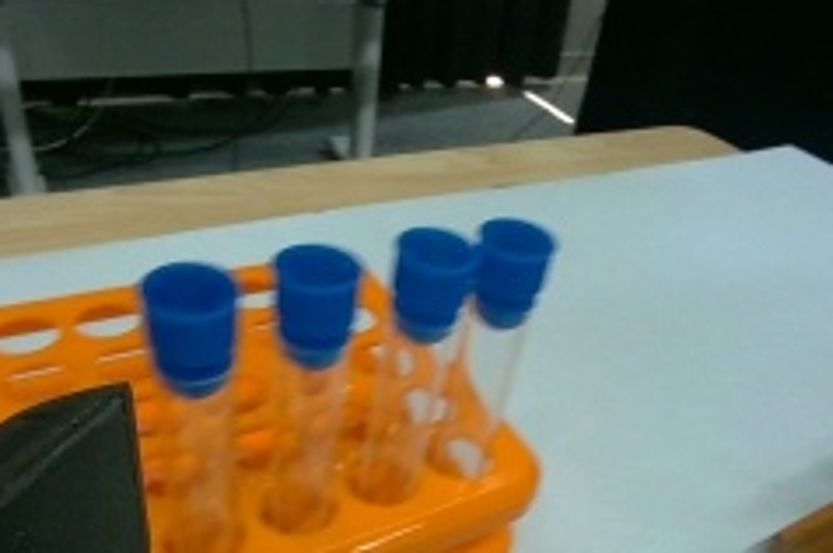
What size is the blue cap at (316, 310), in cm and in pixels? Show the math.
Actual size ≈ 2.2 cm
Edge pixels: (316, 246), (316, 365)
Size in the image = 365 - 246 = 119 px
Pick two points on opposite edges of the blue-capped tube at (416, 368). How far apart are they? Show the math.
Actual size ≈ 1.5 cm
Edge pixels: (377, 360), (445, 374)
Size in the image = √((445 - 377)² + (374 - 360)²) = 69 px
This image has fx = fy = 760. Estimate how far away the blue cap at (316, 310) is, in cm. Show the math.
Distance from the camera = focal length × actual size / size in the image = 760 × 2.2 / 119 = 14.1 cm
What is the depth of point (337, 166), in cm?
49.2
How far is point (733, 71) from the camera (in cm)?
133.4
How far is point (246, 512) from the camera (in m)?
0.177
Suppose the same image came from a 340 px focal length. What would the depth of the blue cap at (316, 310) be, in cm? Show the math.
Distance from the camera = focal length × actual size / size in the image = 340 × 2.2 / 119 = 6.3 cm
